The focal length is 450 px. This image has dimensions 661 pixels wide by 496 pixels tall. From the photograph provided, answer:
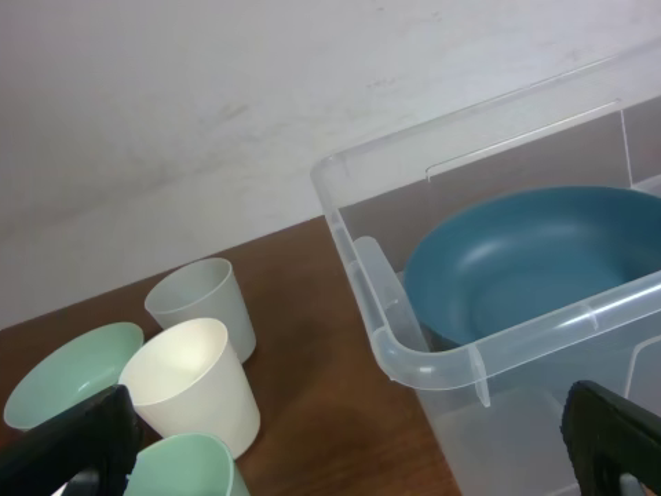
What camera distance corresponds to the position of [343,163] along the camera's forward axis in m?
0.38

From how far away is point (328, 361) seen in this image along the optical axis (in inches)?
14.72

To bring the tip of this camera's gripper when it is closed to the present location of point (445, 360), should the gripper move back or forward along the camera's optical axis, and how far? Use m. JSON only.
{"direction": "forward", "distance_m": 0.049}

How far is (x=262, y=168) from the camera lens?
1.935 ft

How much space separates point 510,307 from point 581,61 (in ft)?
1.41

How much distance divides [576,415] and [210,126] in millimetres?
543

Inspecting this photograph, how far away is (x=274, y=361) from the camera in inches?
15.59

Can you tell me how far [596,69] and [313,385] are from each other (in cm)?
36.1

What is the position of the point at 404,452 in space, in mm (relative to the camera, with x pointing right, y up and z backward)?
(47, -130, -280)

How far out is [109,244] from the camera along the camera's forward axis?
24.08 inches

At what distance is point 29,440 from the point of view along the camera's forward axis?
71 mm

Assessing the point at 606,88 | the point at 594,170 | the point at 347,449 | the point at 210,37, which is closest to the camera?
the point at 347,449

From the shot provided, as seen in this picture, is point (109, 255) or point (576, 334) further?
point (109, 255)

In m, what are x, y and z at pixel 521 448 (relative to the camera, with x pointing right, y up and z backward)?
(0.084, -0.088, -0.191)

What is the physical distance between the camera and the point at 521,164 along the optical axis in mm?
404

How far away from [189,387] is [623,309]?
0.747 ft

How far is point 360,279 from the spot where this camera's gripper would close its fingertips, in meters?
0.11

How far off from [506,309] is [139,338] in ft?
1.10

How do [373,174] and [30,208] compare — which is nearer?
[373,174]

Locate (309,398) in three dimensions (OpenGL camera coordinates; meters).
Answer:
(-0.016, -0.116, -0.346)

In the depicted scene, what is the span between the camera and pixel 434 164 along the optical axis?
392 millimetres

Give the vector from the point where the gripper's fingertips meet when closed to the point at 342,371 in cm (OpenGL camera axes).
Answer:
(0.5, -6.5, -26.4)

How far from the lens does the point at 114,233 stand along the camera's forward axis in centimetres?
60.6

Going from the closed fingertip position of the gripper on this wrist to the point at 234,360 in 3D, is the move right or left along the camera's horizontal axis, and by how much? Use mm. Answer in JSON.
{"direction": "left", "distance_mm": 69}

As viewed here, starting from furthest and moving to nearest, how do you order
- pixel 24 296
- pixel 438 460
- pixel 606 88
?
pixel 24 296, pixel 606 88, pixel 438 460

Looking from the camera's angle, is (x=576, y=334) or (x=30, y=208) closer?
(x=576, y=334)

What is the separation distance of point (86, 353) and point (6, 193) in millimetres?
267
